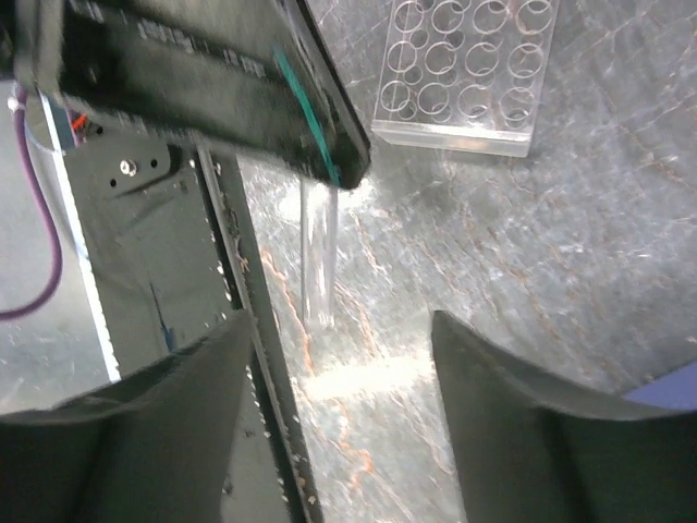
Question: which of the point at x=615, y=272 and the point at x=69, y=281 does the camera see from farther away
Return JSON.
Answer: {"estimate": "point at x=69, y=281"}

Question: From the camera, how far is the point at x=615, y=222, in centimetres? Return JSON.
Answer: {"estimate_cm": 20.7}

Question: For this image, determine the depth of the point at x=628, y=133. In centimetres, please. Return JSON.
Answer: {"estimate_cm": 20.3}

